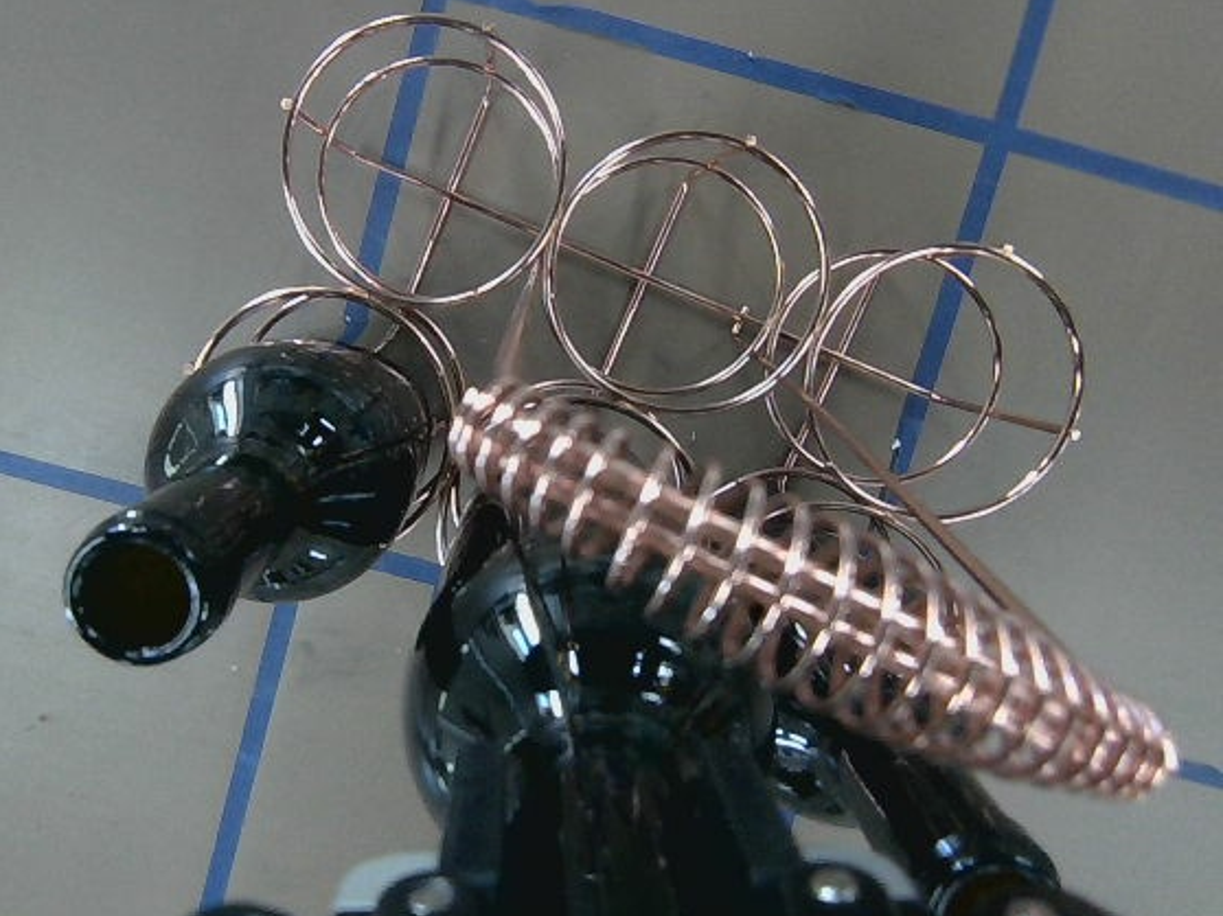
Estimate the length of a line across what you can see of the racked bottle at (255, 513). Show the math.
Actual size ≈ 6.5 cm
Opposite edges: (147, 447), (358, 576)
Size in the image = √((358 - 147)² + (576 - 447)²) = 247 px
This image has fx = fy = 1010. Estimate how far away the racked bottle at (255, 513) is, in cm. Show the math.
Distance from the camera = focal length × actual size / size in the image = 1010 × 6.5 / 247 = 26.6 cm
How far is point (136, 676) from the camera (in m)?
0.446
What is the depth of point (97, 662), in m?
0.445
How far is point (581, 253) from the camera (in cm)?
41.3
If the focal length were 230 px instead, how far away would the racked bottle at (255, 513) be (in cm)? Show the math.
Distance from the camera = focal length × actual size / size in the image = 230 × 6.5 / 247 = 6.1 cm
